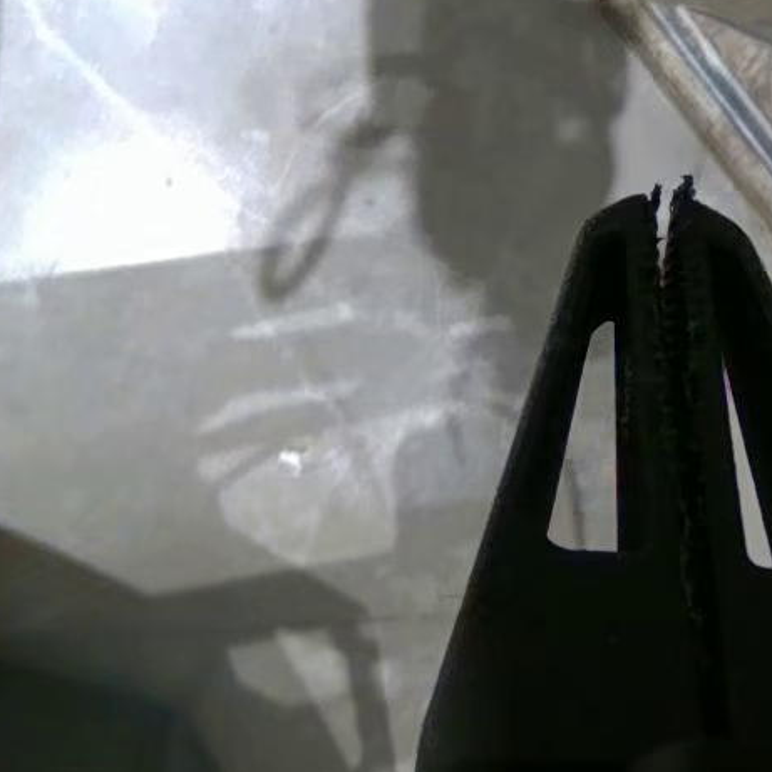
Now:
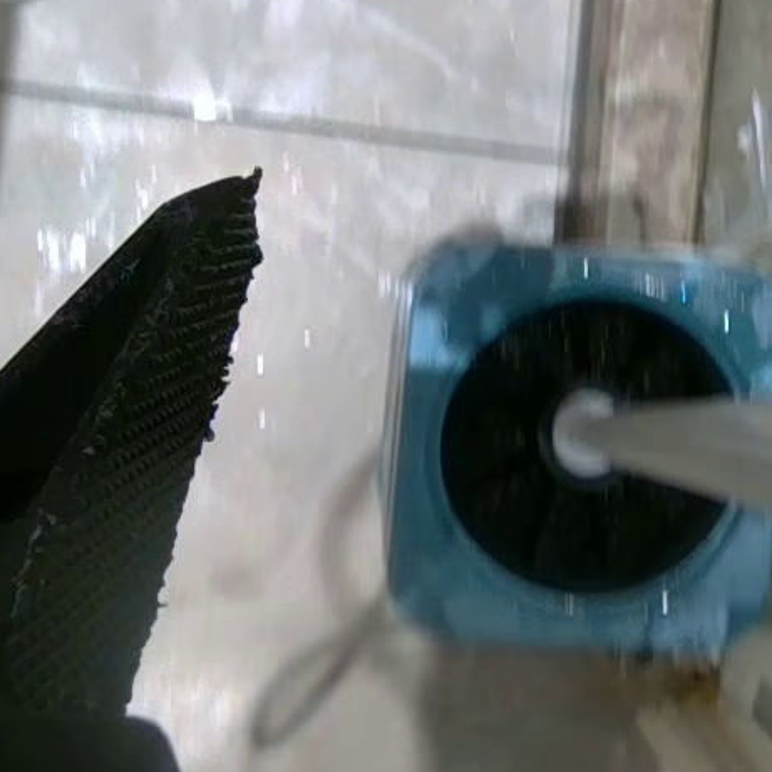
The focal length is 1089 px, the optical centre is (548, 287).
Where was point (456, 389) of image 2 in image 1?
out of view
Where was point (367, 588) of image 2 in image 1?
out of view
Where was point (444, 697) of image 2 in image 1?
[448, 2]
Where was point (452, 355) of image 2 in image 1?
out of view
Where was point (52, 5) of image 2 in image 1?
out of view
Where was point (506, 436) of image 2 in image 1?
out of view
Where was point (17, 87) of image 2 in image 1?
out of view
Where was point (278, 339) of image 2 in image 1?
out of view
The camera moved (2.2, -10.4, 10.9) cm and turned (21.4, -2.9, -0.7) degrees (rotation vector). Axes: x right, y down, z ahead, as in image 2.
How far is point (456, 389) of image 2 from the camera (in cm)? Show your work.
Same point in image 1: out of view, so can't triangulate
Depth by eye ≈ 27.3 cm
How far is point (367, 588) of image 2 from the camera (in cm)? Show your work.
Same point in image 1: out of view, so can't triangulate
Depth by eye ≈ 44.1 cm
